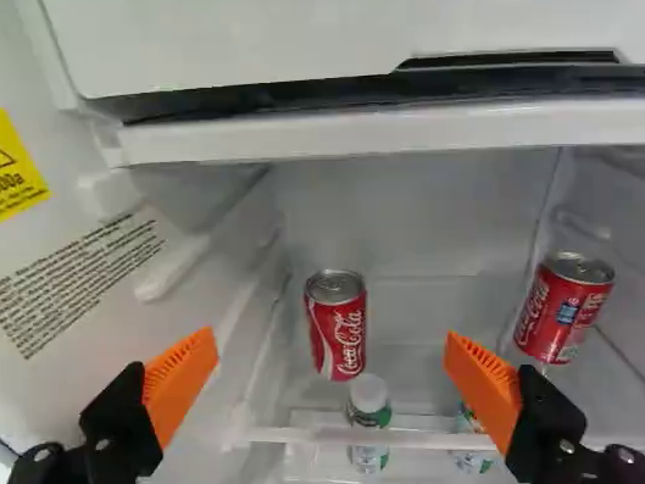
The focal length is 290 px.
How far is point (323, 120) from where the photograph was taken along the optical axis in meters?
0.127

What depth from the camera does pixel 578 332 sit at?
0.842 ft

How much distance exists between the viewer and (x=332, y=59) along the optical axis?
0.364ft

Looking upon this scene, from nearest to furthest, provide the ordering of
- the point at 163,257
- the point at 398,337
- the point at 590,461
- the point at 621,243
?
the point at 590,461 → the point at 163,257 → the point at 621,243 → the point at 398,337

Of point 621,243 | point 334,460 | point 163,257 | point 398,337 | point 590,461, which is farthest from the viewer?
point 398,337

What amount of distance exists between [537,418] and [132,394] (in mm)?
154

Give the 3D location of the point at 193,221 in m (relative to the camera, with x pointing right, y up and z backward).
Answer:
(-0.092, 0.014, -0.214)

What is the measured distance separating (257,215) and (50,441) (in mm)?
251

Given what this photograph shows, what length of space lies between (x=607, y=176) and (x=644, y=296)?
13.3 centimetres

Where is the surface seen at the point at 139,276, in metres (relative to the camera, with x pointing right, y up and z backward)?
(-0.101, -0.019, -0.163)

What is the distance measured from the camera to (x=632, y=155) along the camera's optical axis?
11.09 inches

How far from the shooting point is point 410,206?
16.32 inches

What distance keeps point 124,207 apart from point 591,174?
454mm

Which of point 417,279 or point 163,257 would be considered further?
point 417,279

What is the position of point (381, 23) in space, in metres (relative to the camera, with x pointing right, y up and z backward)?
(0.020, 0.073, -0.105)

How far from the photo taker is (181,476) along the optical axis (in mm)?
184

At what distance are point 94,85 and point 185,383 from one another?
0.440 feet

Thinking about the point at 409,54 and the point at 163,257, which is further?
the point at 163,257

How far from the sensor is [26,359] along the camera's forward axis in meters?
0.105

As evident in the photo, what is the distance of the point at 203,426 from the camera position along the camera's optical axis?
21.1 cm

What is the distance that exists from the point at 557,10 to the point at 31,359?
224mm

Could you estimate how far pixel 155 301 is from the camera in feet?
0.566

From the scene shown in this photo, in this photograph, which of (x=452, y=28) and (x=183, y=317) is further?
(x=183, y=317)
